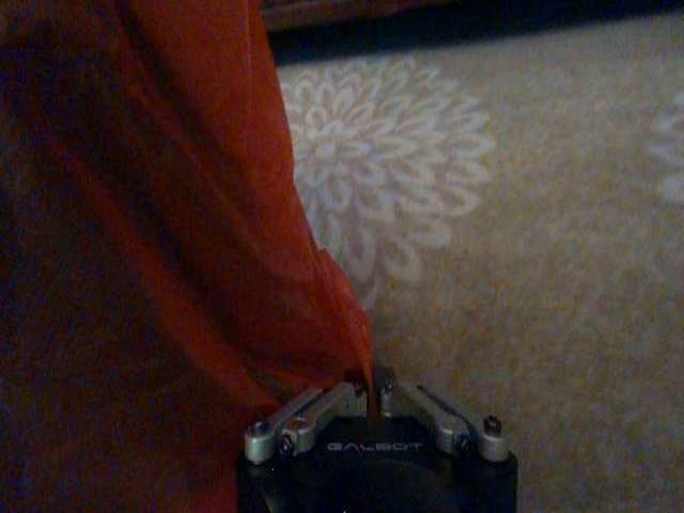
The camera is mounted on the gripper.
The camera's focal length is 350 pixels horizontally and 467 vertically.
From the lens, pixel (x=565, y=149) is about four hundred one millimetres away.
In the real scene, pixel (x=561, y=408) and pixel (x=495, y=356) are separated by fifty-three millimetres, point to point.
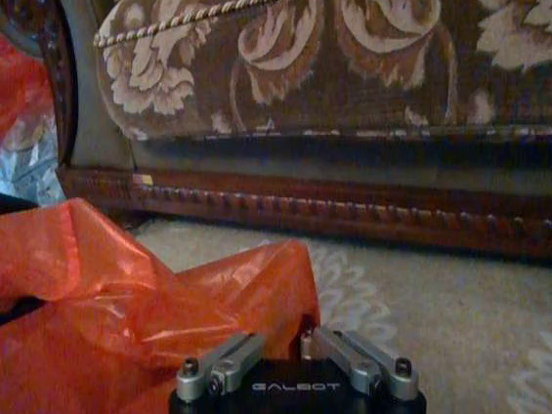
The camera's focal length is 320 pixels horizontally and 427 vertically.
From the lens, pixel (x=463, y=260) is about six hundred eighty-four millimetres away.
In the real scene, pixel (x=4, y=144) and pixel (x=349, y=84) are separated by nine hundred fifty-six millimetres, point to point.
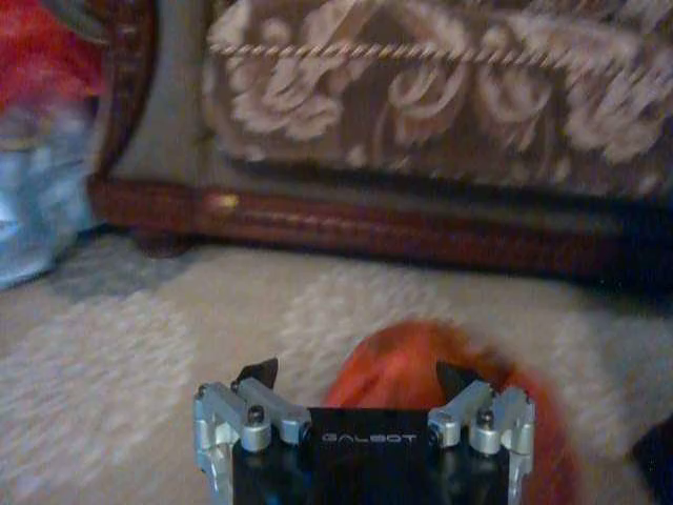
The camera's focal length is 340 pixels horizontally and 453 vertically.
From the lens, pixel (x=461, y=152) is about six hundred forty millimetres away.
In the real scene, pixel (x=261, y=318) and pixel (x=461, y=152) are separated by four hundred eighty-seven millimetres, point to point.
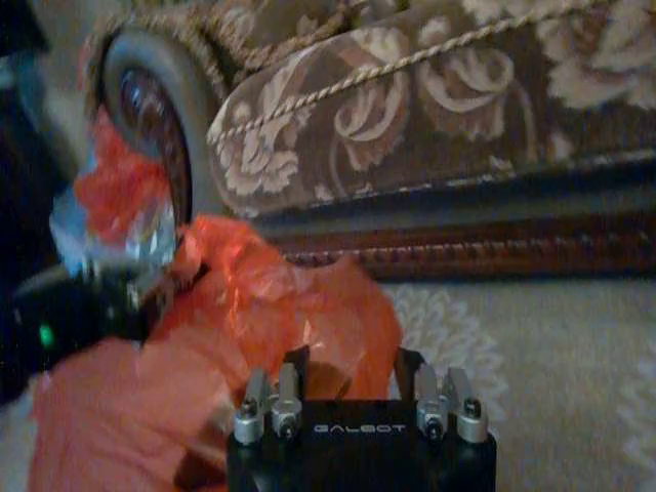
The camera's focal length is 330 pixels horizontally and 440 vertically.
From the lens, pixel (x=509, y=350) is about six hundred sixty-one millimetres away.
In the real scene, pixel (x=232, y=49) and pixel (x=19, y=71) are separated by one thousand seven hundred seventy-two millimetres, point to point.
